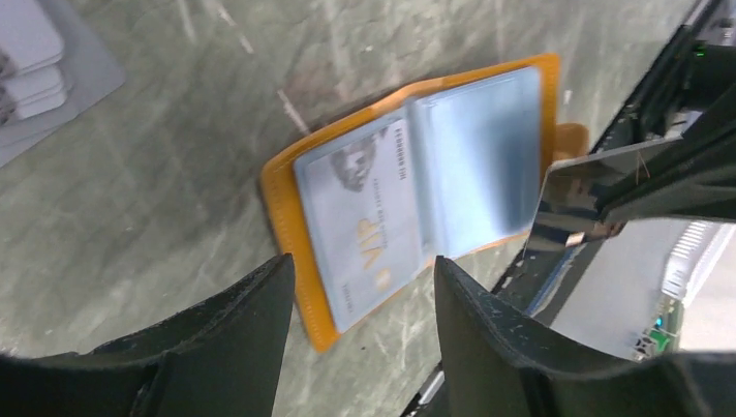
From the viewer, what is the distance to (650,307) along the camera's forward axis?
0.71 m

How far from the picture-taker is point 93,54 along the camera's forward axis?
0.12m

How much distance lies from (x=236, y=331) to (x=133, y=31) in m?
0.09

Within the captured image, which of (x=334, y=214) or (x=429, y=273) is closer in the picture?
(x=334, y=214)

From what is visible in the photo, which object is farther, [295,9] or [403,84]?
[403,84]

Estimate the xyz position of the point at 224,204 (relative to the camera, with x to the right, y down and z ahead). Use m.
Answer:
(-0.052, -0.001, 0.164)

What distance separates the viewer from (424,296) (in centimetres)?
26.8

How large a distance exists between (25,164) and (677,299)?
842mm

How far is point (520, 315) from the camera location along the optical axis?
3.68 inches

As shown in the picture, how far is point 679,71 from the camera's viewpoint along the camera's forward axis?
1.354ft

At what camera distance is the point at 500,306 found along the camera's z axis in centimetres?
9.8

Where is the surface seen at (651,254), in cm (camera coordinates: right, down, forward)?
(39.3, 6.3, 59.9)

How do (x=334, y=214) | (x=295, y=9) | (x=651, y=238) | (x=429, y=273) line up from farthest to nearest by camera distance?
(x=651, y=238), (x=429, y=273), (x=334, y=214), (x=295, y=9)

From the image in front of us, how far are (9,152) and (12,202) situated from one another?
0.046ft

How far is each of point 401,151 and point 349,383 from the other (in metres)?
0.13

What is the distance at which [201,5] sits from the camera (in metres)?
0.14

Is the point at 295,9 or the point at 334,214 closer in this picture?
the point at 295,9

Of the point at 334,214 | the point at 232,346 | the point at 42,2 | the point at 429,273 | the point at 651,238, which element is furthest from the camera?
the point at 651,238

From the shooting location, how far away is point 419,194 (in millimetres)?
218

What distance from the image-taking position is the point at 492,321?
8.8 centimetres

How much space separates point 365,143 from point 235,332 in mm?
113

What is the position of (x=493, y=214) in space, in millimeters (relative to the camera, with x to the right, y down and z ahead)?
(69, 3, 241)
